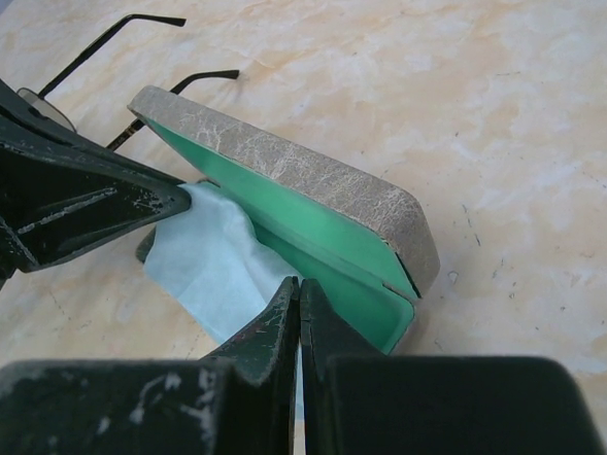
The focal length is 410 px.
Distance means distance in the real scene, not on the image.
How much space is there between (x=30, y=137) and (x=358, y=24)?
0.756 feet

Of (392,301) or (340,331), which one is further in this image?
(392,301)

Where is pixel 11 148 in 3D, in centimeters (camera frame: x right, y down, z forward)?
(-12.3, -3.3, 17.1)

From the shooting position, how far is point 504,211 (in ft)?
0.62

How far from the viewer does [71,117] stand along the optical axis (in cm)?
39.2

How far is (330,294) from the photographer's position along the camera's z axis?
192mm

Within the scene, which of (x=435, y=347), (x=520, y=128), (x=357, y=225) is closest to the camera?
(x=357, y=225)

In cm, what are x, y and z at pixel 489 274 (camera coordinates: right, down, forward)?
(8.3, 2.1, 17.9)

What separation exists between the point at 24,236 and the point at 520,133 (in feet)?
0.82

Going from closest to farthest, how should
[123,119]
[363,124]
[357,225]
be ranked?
[357,225], [363,124], [123,119]

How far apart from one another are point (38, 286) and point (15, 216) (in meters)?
0.12

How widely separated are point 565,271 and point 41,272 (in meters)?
0.33

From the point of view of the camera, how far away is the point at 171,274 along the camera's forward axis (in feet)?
0.73

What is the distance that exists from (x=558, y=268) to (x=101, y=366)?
185 millimetres

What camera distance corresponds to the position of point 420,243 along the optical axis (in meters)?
0.13

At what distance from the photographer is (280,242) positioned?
8.47 inches

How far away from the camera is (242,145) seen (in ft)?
0.50

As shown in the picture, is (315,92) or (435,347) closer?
(435,347)

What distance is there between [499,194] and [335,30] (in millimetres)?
188

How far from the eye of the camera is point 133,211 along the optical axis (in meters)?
0.21

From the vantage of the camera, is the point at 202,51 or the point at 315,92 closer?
the point at 315,92

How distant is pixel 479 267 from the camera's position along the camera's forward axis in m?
0.18

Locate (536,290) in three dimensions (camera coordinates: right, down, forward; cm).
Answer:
(9.9, 2.7, 16.8)
